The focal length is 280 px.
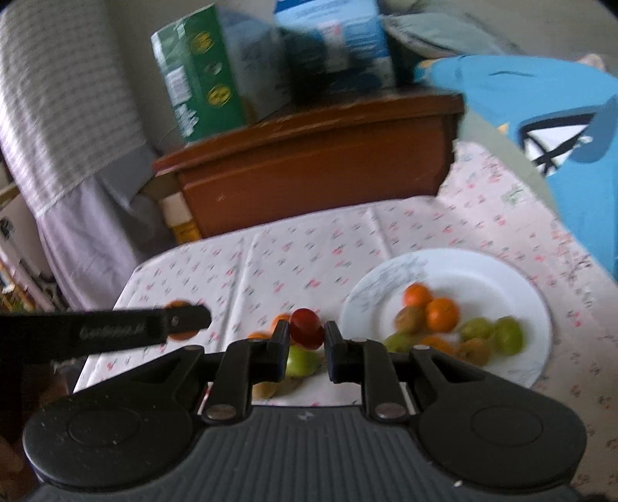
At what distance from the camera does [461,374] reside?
2.70 inches

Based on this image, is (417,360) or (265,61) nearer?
(417,360)

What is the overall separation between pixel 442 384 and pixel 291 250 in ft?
1.149

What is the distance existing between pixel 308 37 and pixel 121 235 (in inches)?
24.00

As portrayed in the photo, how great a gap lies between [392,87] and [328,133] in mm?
218

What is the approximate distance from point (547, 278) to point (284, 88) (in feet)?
1.946

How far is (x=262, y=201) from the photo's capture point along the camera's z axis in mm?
462

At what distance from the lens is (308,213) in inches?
18.55

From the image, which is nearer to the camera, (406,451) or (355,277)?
(406,451)

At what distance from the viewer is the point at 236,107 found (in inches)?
14.06

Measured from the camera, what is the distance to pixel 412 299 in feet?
0.831

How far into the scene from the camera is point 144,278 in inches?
17.87

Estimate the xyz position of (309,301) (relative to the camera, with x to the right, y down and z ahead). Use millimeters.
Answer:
(5, 47, 323)

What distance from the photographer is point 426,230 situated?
371mm

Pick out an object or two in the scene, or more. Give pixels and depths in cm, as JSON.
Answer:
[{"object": "plate", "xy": [482, 270], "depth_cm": 27.4}, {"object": "small red fruit", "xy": [306, 328], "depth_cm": 13.8}, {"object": "green fruit", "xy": [303, 361], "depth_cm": 23.5}]

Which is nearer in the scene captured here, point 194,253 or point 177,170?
point 177,170

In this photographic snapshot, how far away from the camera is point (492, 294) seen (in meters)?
0.252

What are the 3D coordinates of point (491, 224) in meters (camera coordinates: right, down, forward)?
(0.238, -0.044, 0.309)
